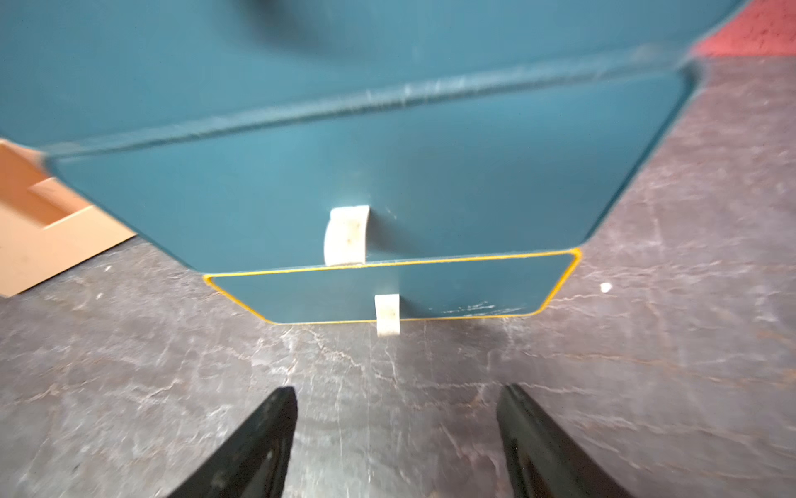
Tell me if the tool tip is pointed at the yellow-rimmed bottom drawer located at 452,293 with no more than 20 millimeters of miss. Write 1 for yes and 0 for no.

0

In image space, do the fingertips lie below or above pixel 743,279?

below

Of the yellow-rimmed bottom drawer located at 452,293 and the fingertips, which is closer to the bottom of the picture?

the fingertips

